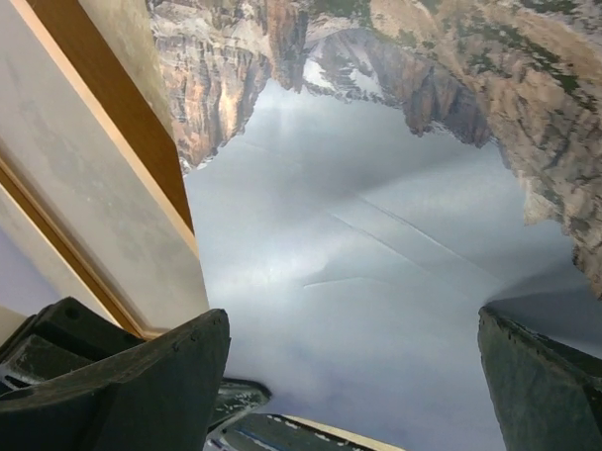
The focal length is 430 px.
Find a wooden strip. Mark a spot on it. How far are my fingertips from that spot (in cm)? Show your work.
Where the fingertips would meet: pixel (351, 319), depth ≈ 14.8 cm
Wooden strip: pixel (126, 114), depth ≈ 20.4 cm
Ahead = object depth - fingertip depth = 20.4 - 14.8 = 5.6 cm
Right of the fingertips ≈ -10.9 cm
Down from the fingertips ≈ -8.8 cm
Straight-line distance = √(ahead² + right² + down²) = √(5.6² + (-10.9)² + (-8.8)²) = 15.1 cm
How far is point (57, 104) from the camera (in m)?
0.275
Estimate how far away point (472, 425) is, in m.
0.202
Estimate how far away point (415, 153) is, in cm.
12.7
